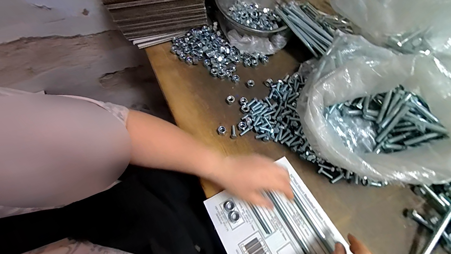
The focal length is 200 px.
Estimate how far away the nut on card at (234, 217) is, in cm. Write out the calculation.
Opposite edges: (234, 210), (234, 223)
True size ≈ 2.2 cm
Apparent size = 223 − 210 = 13 px
Distance = focal length × true size / apparent size = 200 × 2.2 / 13 = 33.8 cm
